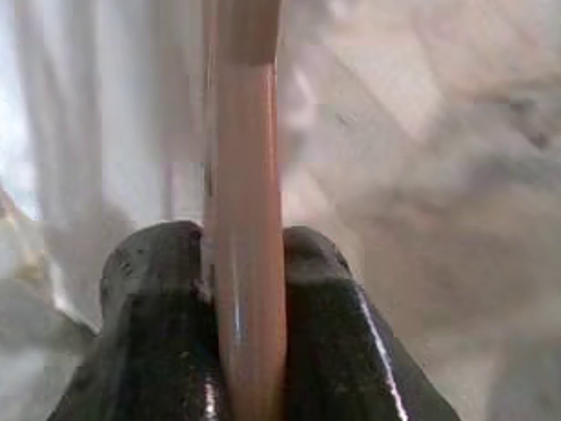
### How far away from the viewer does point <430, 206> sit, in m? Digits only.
0.856

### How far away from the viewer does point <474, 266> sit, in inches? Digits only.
33.1

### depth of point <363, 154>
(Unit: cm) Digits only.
86.5

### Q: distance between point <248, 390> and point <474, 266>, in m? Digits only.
0.810

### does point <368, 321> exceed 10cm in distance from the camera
no

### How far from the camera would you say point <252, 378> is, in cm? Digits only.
6.3

